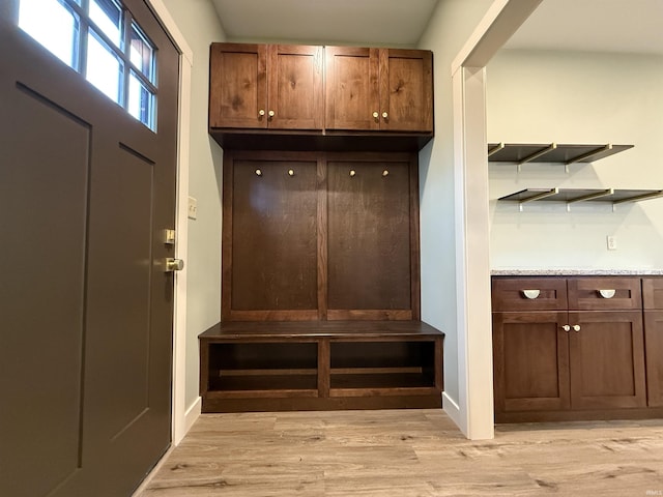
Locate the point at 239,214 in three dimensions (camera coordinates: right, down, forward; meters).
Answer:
(-0.70, -0.26, 2.41)

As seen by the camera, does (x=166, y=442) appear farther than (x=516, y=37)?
No

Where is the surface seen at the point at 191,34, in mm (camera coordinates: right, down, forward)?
(-784, -1195, 1763)

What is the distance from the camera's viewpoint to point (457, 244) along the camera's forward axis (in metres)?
1.76

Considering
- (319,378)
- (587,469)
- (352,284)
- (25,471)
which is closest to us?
(25,471)

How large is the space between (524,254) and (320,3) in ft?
7.35

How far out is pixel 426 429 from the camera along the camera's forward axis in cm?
177

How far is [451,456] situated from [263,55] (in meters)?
2.56

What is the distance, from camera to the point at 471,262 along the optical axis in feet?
5.49

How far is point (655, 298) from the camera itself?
5.96 ft

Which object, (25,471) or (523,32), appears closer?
(25,471)

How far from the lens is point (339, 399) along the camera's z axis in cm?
200

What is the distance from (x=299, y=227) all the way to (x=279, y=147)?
618 millimetres

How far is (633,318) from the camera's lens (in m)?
1.80

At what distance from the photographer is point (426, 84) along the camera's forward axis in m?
2.14

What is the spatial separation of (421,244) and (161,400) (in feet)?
6.25

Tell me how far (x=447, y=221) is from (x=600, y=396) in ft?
4.26

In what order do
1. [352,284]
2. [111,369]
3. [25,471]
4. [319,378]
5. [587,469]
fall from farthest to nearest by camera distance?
[352,284]
[319,378]
[587,469]
[111,369]
[25,471]

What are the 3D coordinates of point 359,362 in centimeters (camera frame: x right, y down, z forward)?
(21, 86, 238)

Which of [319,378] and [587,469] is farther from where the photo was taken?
[319,378]

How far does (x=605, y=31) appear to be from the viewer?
2189 millimetres

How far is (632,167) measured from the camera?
2391 mm

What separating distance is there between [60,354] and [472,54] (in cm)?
211
